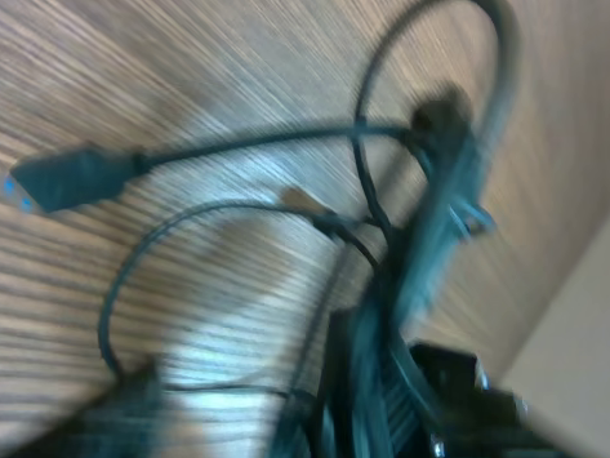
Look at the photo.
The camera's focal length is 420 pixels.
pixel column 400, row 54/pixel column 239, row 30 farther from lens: pixel column 400, row 54
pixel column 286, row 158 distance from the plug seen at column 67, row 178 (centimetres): 10
